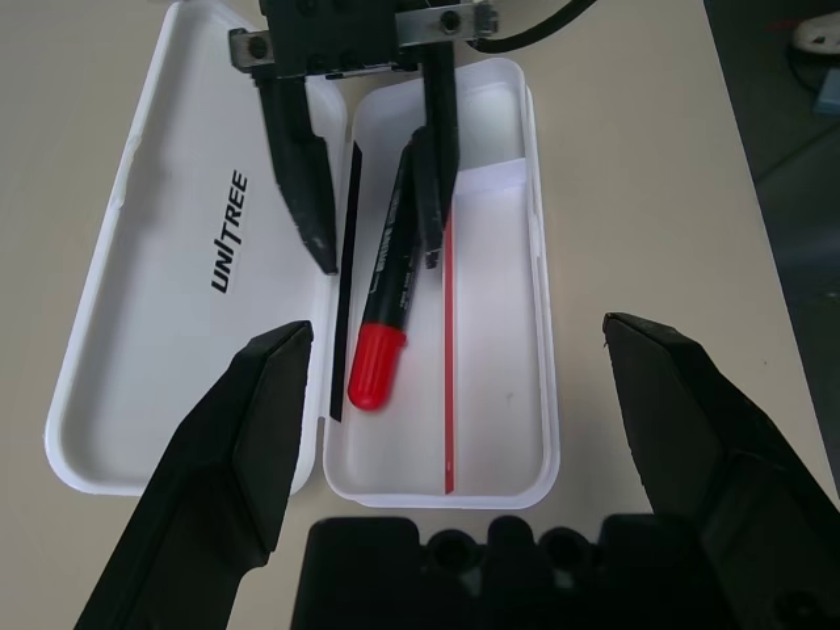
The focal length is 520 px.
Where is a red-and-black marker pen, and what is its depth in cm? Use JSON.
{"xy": [383, 337], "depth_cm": 20.8}
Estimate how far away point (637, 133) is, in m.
0.226
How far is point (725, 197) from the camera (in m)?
0.202
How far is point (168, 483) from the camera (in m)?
0.076
